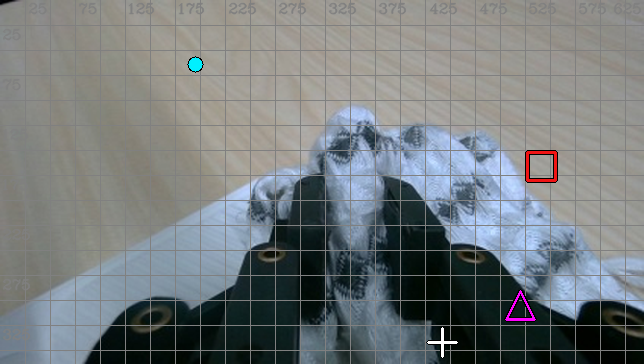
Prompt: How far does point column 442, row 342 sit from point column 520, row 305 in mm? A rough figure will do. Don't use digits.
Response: twenty-two millimetres

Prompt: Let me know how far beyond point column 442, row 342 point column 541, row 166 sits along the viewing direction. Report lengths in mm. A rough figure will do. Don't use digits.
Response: eighty-seven millimetres

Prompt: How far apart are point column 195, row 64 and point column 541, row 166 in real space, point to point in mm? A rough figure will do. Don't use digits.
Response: two hundred eleven millimetres

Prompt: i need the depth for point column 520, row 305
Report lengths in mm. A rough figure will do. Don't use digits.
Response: fifty-four millimetres

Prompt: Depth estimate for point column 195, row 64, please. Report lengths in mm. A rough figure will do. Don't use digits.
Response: two hundred nineteen millimetres

